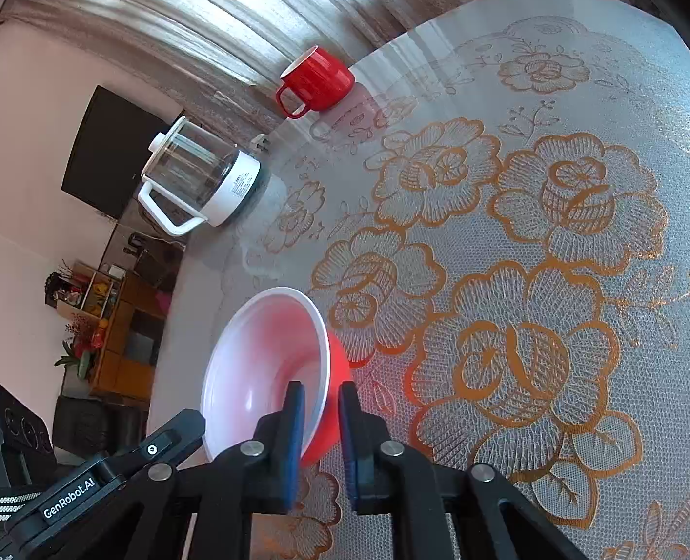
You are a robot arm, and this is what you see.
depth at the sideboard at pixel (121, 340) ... 2074 millimetres
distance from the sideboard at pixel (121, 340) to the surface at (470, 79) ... 2874 millimetres
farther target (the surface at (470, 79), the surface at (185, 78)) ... the surface at (185, 78)
